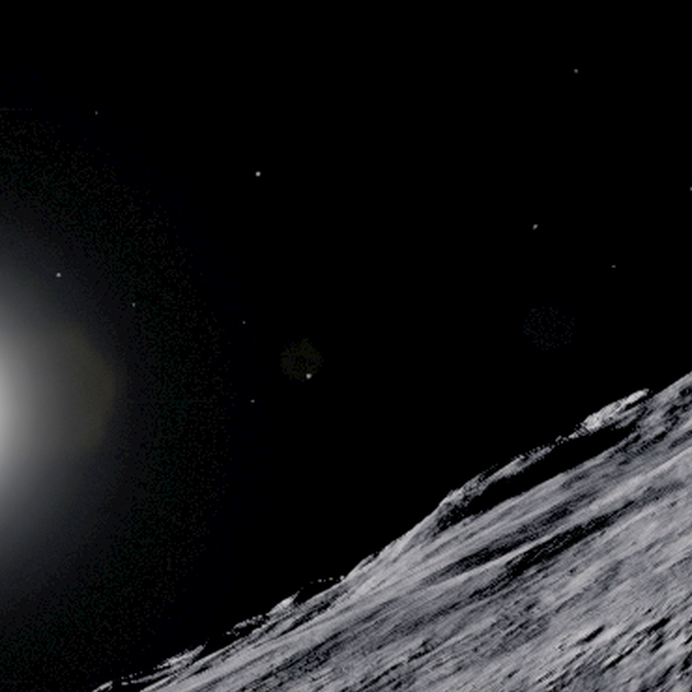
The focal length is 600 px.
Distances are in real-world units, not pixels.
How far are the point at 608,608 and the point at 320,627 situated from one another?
2166 inches

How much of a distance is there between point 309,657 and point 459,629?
19704mm

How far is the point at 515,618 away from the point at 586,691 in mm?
13777

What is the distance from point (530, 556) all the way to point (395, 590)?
37.6 m

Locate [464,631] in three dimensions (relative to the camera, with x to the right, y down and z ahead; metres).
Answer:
(6.76, 15.94, 32.51)

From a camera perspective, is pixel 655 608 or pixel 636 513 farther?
pixel 636 513

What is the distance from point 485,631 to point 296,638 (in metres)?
45.3

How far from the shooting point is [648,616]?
19.8 meters

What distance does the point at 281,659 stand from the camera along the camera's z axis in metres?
54.4

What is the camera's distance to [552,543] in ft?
154

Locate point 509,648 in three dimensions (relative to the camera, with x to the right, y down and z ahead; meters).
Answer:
(7.13, 13.02, 24.87)

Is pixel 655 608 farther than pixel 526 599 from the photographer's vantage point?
No

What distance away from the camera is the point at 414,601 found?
51.2 m

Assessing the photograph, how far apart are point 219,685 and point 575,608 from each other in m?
42.0

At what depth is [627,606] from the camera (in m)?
21.9

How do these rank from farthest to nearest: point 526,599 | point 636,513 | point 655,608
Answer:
1. point 636,513
2. point 526,599
3. point 655,608

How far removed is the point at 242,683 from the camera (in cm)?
5144

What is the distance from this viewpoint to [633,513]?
43737 mm

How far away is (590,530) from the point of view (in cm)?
4553

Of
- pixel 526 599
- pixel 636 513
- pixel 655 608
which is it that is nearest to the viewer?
pixel 655 608

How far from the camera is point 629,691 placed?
48.8 feet

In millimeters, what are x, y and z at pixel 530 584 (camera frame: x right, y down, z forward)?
(11686, 15046, 36214)
